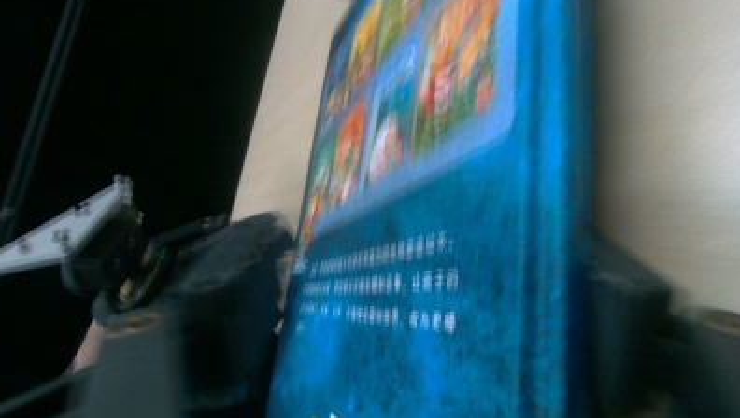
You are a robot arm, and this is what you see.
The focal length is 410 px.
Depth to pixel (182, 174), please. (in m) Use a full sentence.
The camera depth at pixel (182, 174) is 1.217 meters.
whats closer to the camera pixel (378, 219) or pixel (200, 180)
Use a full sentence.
Of pixel (378, 219) and pixel (200, 180), nearest the camera position is pixel (378, 219).
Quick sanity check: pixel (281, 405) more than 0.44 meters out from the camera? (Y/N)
N.
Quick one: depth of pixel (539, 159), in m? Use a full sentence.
The camera's distance to pixel (539, 159) comes out to 0.076 meters.
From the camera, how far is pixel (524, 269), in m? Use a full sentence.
Judging by eye, pixel (524, 269) is 0.072 meters from the camera.
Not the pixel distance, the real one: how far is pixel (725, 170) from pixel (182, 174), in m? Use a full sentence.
Between pixel (725, 170) and pixel (182, 174), the distance is 1.305 meters.
